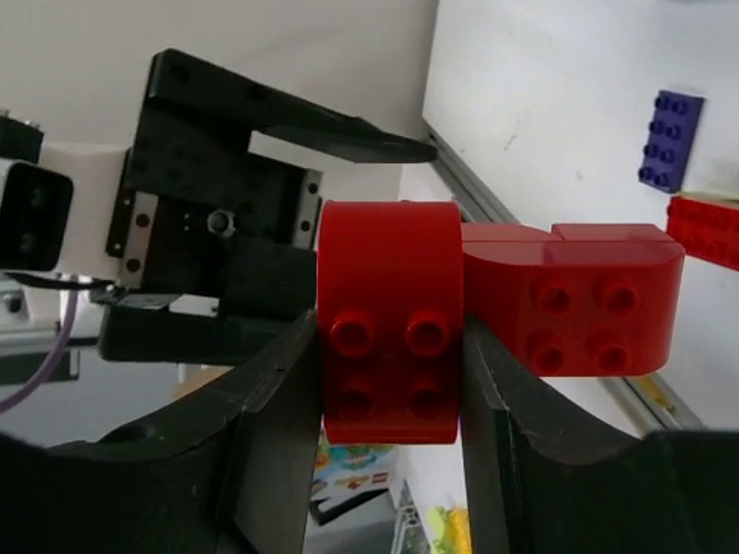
The spot at pixel (429, 105) is at a depth of 0.808m.
Along the camera's viewing axis, the spot at pixel (589, 321) is 0.144m out.
The estimated depth of the spot at pixel (591, 135) from the camera is 0.459m.
Measured in 3D, the distance from the spot at pixel (359, 12) to the spot at pixel (126, 347) is 0.639m.
Comparing the spot at pixel (162, 261) and the spot at pixel (359, 12), the more distant object is the spot at pixel (359, 12).
The segment joining the spot at pixel (589, 321) and the spot at pixel (259, 501) has a length of 0.092m.
The z-distance from the camera to the spot at pixel (126, 347) is 0.247m.
